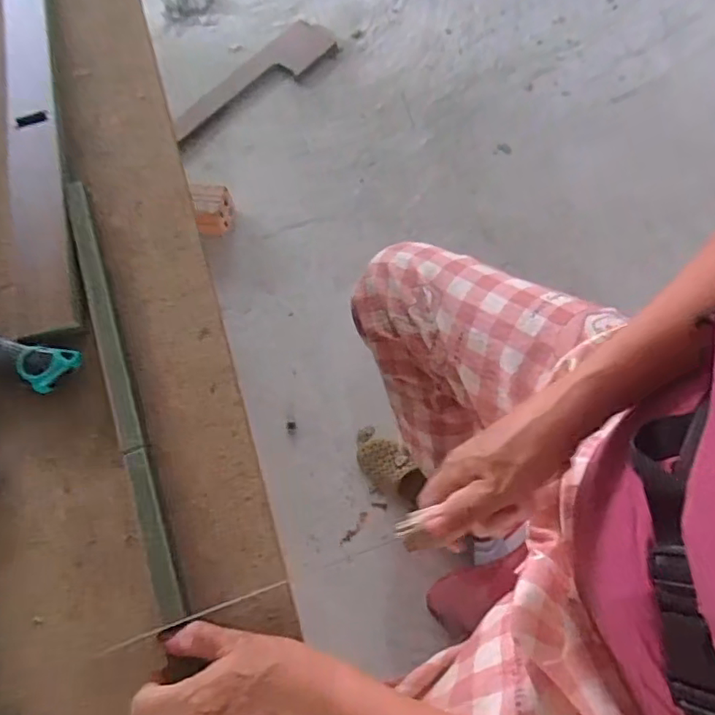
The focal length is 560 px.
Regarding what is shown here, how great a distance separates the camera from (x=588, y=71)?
1401 mm

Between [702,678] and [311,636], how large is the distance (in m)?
0.723

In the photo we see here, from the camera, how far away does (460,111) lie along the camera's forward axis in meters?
1.374

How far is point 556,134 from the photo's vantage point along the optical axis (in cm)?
130.8

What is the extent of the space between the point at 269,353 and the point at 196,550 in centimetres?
73.7

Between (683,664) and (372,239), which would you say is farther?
(372,239)

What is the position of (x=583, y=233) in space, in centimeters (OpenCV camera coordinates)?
(47.5, -26.2, 119.0)

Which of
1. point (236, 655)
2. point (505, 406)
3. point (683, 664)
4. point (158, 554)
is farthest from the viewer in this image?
point (505, 406)

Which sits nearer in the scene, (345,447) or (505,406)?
(505,406)

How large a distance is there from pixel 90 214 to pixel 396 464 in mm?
617

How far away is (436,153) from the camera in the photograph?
4.271ft

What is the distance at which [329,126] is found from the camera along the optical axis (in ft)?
4.404

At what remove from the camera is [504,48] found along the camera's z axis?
1465mm

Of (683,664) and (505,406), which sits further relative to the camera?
(505,406)

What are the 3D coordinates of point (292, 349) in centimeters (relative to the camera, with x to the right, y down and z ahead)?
(-13.0, -1.6, 112.7)

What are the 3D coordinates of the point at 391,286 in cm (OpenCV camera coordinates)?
(3.7, -7.8, 62.3)

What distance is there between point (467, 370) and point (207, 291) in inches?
9.91

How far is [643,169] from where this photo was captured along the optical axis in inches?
49.27

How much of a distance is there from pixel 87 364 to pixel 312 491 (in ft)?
1.973

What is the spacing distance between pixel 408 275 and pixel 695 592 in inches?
15.66

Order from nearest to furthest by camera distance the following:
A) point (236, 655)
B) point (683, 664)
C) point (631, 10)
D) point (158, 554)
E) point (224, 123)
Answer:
point (683, 664)
point (236, 655)
point (158, 554)
point (224, 123)
point (631, 10)

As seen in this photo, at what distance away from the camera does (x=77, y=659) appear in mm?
377

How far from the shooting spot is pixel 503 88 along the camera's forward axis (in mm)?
1402
